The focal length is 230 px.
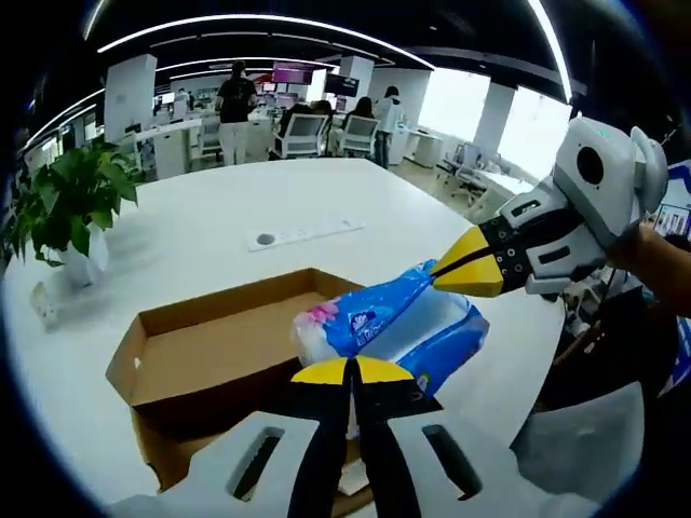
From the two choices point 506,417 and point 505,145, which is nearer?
point 506,417

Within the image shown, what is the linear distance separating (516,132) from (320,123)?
154.27 inches

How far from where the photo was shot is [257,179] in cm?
72.4

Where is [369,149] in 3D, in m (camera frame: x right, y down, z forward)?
(0.240, -1.586, 3.095)

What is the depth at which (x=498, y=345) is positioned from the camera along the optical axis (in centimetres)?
34.9

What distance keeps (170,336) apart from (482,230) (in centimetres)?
37.9

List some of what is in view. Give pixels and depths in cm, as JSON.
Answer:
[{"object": "round white table", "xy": [195, 232], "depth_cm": 44.7}, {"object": "open cardboard box", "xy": [205, 351], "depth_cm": 20.9}]

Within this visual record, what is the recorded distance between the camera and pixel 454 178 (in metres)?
3.85

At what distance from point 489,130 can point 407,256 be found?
16.268ft

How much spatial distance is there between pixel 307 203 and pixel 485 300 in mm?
532

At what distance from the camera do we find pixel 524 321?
0.41 meters

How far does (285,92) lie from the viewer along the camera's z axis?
2.58 meters

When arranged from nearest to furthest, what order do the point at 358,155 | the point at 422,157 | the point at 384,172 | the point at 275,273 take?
the point at 275,273
the point at 384,172
the point at 358,155
the point at 422,157

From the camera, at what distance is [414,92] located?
182.56 inches

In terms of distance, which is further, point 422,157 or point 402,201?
point 422,157

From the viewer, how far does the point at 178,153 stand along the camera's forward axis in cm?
200.7

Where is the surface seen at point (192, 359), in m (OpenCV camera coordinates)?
(-0.180, 0.115, 0.190)

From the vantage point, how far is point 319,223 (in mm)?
560
